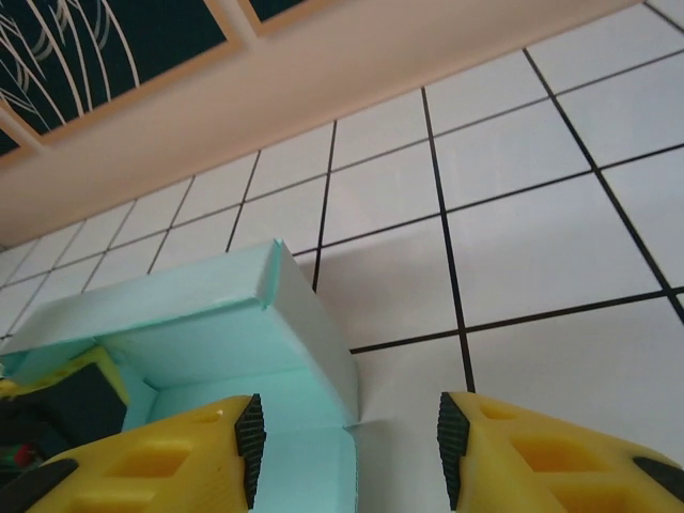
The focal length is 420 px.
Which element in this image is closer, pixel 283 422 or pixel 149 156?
pixel 283 422

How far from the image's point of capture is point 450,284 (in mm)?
260

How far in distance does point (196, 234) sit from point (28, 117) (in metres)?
0.315

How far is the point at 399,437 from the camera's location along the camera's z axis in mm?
212

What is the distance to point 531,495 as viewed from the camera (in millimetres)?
54

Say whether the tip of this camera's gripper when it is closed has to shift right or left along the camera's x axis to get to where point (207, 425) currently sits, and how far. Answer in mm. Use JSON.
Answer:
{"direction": "left", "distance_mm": 26}

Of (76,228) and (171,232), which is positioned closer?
(171,232)

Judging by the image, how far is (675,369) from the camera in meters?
0.180

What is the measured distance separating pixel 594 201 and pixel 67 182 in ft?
2.169

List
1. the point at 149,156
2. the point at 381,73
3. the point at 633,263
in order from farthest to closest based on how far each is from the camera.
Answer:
the point at 149,156 → the point at 381,73 → the point at 633,263

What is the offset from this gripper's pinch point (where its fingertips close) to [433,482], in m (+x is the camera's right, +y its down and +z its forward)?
(0.040, 0.067, 0.099)

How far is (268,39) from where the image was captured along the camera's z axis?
1.471 feet

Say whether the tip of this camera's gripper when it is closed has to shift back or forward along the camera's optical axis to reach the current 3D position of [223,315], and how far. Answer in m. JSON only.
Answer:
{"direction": "forward", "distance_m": 0.118}

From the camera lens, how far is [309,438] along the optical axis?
23.3cm

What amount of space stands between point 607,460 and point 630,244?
8.10 inches

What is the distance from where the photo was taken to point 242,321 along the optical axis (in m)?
0.214

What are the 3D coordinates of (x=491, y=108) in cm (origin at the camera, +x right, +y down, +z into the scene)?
(12.9, -13.1, 36.2)

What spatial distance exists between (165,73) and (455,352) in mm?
454

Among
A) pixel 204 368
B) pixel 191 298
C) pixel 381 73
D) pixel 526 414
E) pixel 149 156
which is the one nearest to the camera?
pixel 526 414

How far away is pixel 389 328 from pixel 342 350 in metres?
0.038

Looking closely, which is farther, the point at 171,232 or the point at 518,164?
the point at 171,232

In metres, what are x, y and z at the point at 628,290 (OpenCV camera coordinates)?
(0.145, 0.015, 0.211)

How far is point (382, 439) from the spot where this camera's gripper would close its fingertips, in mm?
136

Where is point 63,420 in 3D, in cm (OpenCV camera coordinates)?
(-13.1, 7.5, 19.7)

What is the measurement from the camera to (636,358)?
0.621ft

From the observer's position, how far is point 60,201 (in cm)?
63.7

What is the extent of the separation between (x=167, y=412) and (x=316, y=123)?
1.183ft
